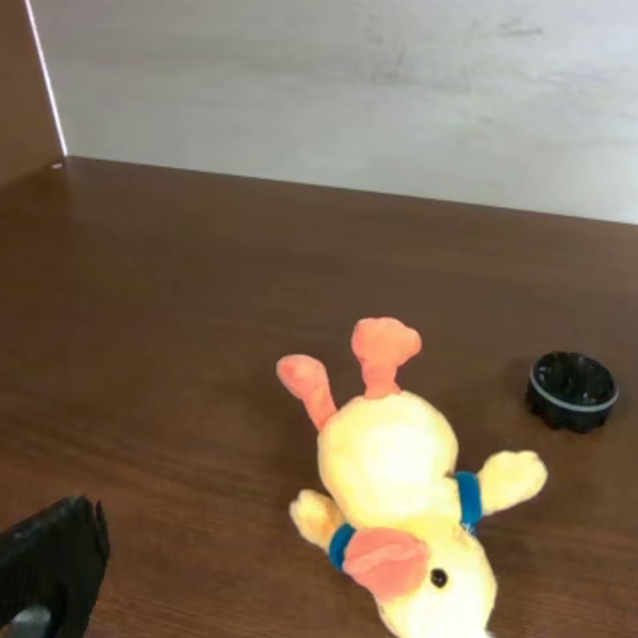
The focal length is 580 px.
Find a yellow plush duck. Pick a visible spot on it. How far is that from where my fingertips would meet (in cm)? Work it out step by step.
Where the fingertips would meet: pixel (376, 524), depth ≈ 9.5 cm
Yellow plush duck: pixel (392, 525), depth ≈ 23.9 cm
Forward = object depth − fingertip depth = 23.9 − 9.5 = 14.4 cm
Right of the fingertips ≈ 0.5 cm
Down from the fingertips ≈ 5.1 cm
Straight-line distance = √(forward² + right² + down²) = √(14.4² + 0.5² + 5.1²) = 15.3 cm
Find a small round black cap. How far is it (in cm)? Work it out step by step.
Pixel: (569, 392)
Edges: (530, 372), (611, 412)
Apparent size = √((611 − 530)² + (412 − 372)²) = 90 px
Actual size ≈ 5.2 cm
Distance = focal length × actual size / apparent size = 580 × 5.2 / 90 = 33.5 cm
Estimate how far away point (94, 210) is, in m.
0.581
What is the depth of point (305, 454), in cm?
32.5
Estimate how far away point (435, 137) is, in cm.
59.2
